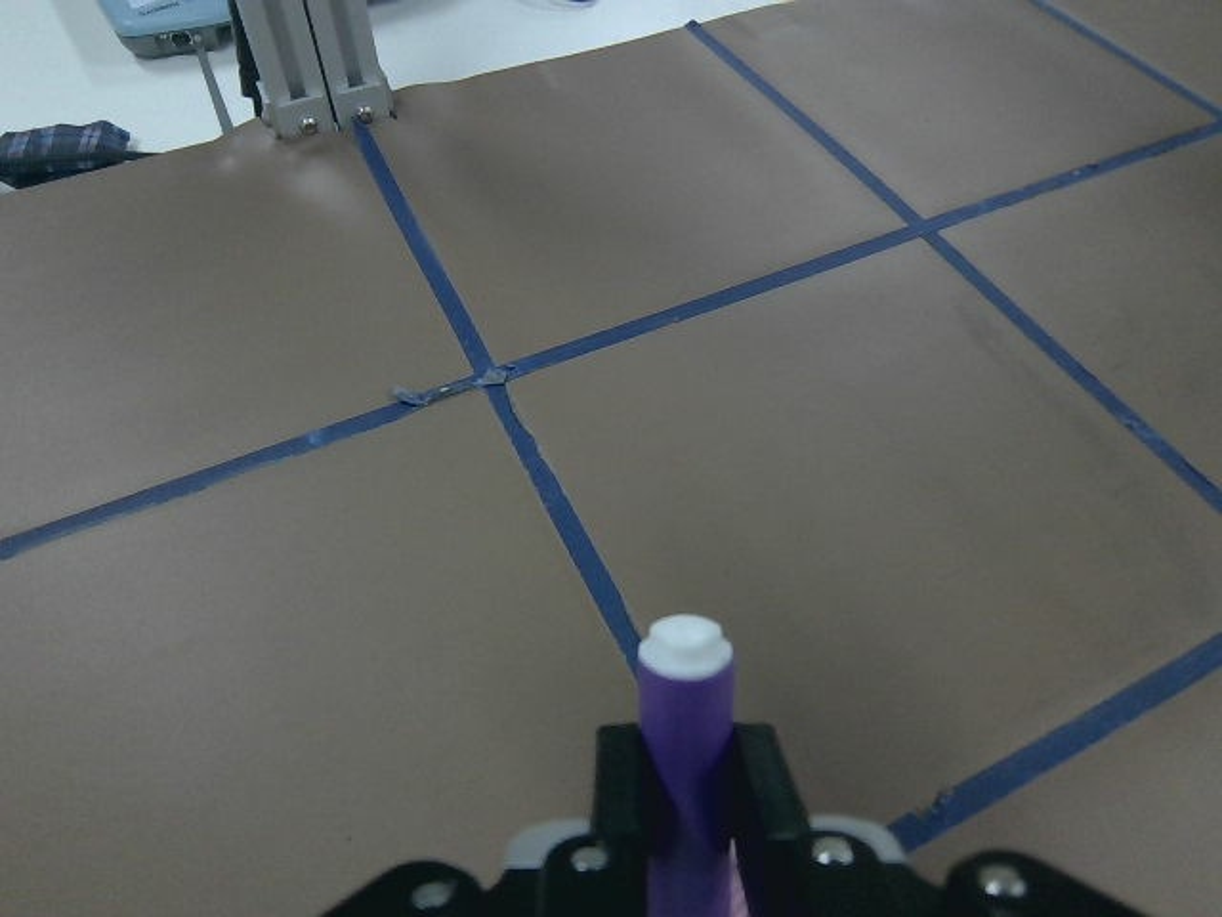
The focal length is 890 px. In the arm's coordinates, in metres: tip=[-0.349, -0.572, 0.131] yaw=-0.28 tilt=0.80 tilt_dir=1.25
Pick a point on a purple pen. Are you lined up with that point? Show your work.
Purple pen: at (684, 673)
Where the gripper would land if lowered straight down: (684, 779)
Offset right in the image ≈ -0.002 m
Offset up in the image ≈ 0.005 m
Image right, in the arm's axes = (cos(yaw), sin(yaw)) = (cos(-0.28), sin(-0.28)) = (0.961, -0.276)
Image up, in the arm's axes = (-sin(yaw), cos(yaw)) = (0.276, 0.961)
Move = offset right × image right + offset up × image up = -0.002 × (0.961, -0.276) + 0.005 × (0.276, 0.961) = (-0.001, 0.005) m
Goal = tip + move = (-0.349, -0.572) + (-0.001, 0.005) = (-0.350, -0.567) m
Length of the move = √((-0.001)² + 0.005²) = 0.005 m
Lined up (within 0.02 m)? 0.005 < 0.02, so yes
